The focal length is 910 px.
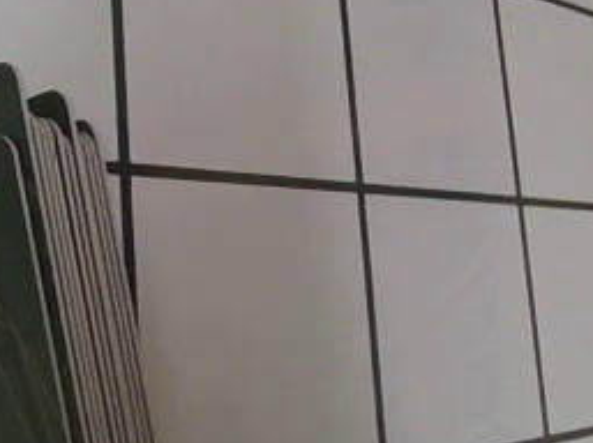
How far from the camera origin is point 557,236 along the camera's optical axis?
1.356 ft

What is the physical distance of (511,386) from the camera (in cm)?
37.3

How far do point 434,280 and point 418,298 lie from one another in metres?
0.012

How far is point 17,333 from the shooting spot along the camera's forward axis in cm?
10.8

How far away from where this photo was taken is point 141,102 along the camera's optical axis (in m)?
0.267

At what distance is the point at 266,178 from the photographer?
298 mm

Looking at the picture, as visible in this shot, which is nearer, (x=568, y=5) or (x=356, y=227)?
(x=356, y=227)

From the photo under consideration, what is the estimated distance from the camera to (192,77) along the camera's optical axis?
11.11 inches

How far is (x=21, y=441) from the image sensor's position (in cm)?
10.9

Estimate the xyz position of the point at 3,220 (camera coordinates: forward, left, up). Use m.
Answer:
(0.108, 0.036, 0.000)

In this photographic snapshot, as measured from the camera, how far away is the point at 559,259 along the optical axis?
1.353 feet

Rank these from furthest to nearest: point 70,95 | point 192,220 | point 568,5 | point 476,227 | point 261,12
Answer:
point 568,5 > point 476,227 > point 261,12 > point 192,220 > point 70,95

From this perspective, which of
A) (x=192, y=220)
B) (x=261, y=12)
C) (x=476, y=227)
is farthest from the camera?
(x=476, y=227)

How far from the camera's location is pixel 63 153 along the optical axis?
109 millimetres

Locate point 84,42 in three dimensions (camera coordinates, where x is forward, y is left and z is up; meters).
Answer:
(0.256, 0.061, 0.051)

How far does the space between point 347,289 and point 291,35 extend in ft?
0.294

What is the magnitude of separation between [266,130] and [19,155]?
0.197 meters

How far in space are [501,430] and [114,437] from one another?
280mm

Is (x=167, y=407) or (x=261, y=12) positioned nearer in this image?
(x=167, y=407)

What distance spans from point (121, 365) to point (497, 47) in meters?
0.327

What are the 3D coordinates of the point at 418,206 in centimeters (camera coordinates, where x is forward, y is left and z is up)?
(35.0, -4.5, 0.6)

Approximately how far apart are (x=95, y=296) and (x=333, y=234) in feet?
0.688

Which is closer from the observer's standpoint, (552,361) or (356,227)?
(356,227)
